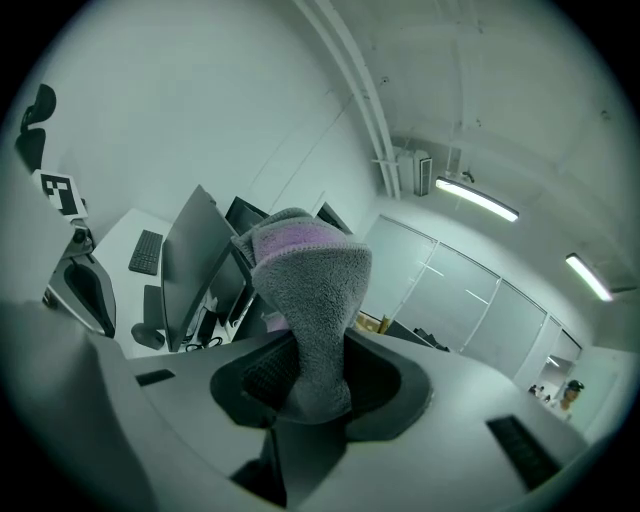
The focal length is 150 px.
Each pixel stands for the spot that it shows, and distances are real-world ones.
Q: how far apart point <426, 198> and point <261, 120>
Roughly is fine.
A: 2.9 metres.
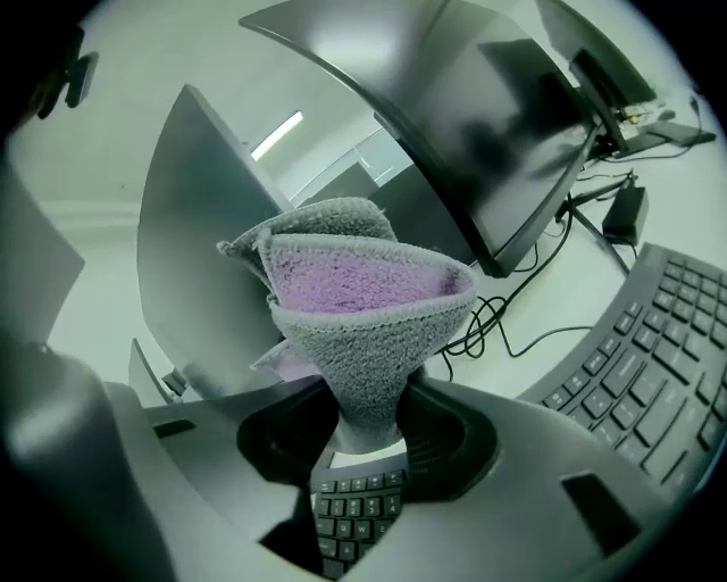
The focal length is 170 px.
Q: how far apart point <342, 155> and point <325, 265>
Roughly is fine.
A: 3.1 metres.
